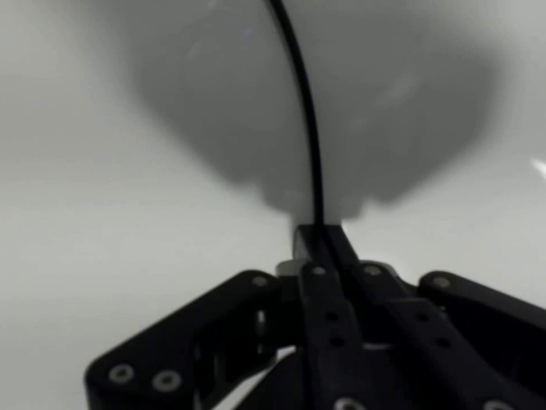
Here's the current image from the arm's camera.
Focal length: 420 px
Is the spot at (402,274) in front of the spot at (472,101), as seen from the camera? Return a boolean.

false

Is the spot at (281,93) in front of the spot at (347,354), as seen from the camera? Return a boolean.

false

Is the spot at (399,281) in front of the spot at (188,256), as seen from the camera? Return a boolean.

true

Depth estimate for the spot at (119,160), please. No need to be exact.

Maybe 17 centimetres.

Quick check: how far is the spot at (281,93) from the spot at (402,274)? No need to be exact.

I get 9 centimetres.

